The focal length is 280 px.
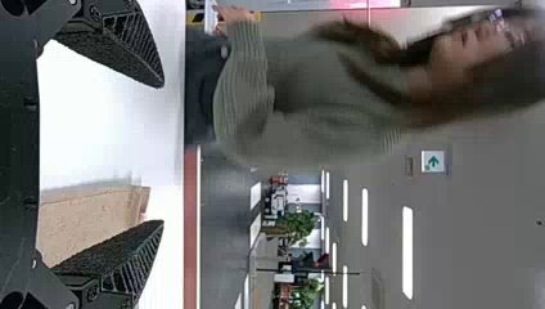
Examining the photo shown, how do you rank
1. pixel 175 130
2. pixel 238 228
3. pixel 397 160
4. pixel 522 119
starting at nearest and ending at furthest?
pixel 175 130
pixel 522 119
pixel 397 160
pixel 238 228

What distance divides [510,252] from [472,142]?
3.175 ft

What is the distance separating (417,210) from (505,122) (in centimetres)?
184.5

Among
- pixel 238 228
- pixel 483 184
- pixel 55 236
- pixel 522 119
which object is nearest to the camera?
pixel 55 236

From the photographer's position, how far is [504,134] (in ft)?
7.03

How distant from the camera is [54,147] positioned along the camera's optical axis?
311mm

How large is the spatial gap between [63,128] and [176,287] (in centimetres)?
43.6

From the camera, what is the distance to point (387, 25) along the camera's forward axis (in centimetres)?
206.6

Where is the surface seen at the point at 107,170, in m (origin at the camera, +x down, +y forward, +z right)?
(0.025, 0.394, -0.236)

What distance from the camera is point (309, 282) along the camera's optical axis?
40.069 feet

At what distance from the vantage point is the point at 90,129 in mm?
362

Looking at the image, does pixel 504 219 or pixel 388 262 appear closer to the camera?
pixel 504 219

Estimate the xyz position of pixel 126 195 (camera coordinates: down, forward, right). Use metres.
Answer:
(0.061, 0.407, -0.215)

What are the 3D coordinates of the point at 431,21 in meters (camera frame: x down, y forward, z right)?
(-0.977, 2.041, 1.174)

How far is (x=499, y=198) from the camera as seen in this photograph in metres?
2.21

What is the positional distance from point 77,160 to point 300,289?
13098 millimetres

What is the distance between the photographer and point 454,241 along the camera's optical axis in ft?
9.24

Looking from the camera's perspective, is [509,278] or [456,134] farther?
[456,134]

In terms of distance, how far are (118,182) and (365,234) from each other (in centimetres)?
663.3

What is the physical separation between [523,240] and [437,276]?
1424mm

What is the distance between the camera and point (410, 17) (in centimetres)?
205.7

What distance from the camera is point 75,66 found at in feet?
1.10
